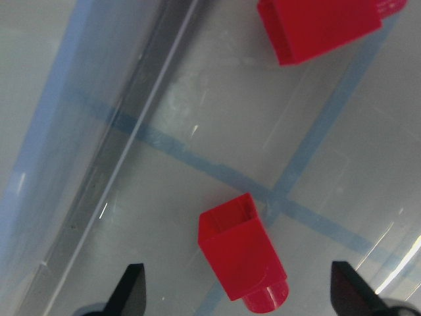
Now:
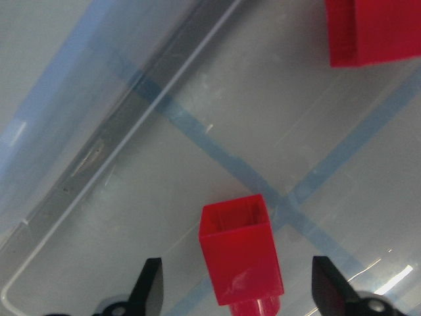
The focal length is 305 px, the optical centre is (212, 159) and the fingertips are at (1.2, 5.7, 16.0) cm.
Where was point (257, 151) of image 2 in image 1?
[236, 155]
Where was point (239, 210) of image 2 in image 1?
[231, 212]
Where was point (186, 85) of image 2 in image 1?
[157, 111]
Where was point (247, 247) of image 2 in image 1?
[243, 243]
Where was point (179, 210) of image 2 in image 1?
[179, 222]
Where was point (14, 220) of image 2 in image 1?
[33, 264]
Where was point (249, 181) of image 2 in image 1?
[236, 182]
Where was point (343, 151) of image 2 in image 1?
[314, 136]
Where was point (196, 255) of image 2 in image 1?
[203, 260]
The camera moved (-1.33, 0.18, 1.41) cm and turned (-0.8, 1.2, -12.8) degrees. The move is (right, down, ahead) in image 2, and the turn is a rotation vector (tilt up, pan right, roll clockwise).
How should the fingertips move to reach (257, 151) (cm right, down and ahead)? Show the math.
In image 1: (236, 155)
Lens distortion: small
Corrected for the turn = (236, 155) rotated by (0.8, -1.2, 12.8) degrees = (230, 155)
Disparity in x = 230 - 257 = -27 px
Pixels from centre = 230 - 212 = 18 px
Depth = (focal length * move right - pixels from centre * move ahead) / disparity = (305 * (-1.33) - 18 * 1.41) / (-27) = (-405.65 - 25.38) / (-27) = -431.03 / (-27) = 16.0 cm
Right of the camera = (x - centre x) * depth / focal length = (257 - 212) * 16.0 / 305 = 2.4 cm
Down from the camera = (y - centre y) * depth / focal length = (151 - 159) * 16.0 / 305 = -0.4 cm
From the fingertips = (right, down, depth) - fingertips = (2.4, -0.4, 16.0) - (1.2, 5.7, 16.0) = (1.2, -6.1, 0.0) cm
Between the fingers? no
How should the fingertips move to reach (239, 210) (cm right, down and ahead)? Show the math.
In image 1: (231, 212)
Lens distortion: small
Corrected for the turn = (231, 212) rotated by (0.8, -1.2, 12.8) degrees = (213, 210)
Disparity in x = 213 - 239 = -26 px
Pixels from centre = 213 - 212 = 1 px
Depth = (focal length * move right - pixels from centre * move ahead) / disparity = (305 * (-1.33) - 1 * 1.41) / (-26) = (-405.65 - 1.41) / (-26) = -407.06 / (-26) = 15.7 cm
Right of the camera = (x - centre x) * depth / focal length = (239 - 212) * 15.7 / 305 = 1.4 cm
Down from the camera = (y - centre y) * depth / focal length = (210 - 159) * 15.7 / 305 = 2.6 cm
From the fingertips = (right, down, depth) - fingertips = (1.4, 2.6, 15.7) - (1.2, 5.7, 16.0) = (0.2, -3.1, -0.3) cm
Between the fingers? no
